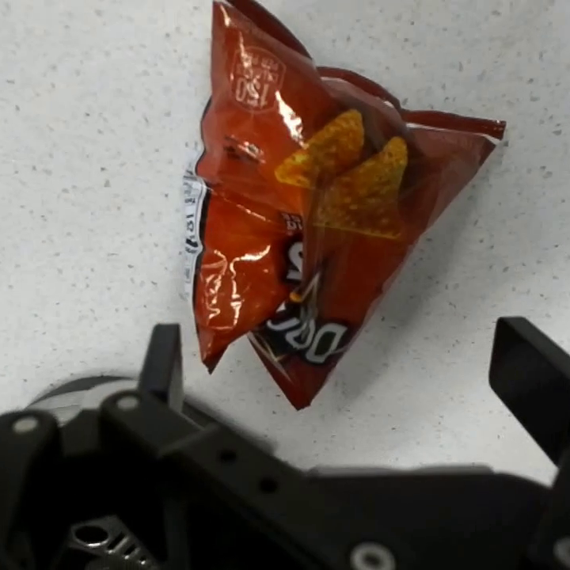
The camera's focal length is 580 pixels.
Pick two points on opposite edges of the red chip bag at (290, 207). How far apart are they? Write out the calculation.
True size ≈ 12.5 cm
Opposite edges: (213, 367), (356, 74)
Size in the image = sqrt((356 - 213)^2 + (367 - 74)^2) = 326 px
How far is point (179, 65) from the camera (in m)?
0.230
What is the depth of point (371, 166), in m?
0.205
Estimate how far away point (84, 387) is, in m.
0.315
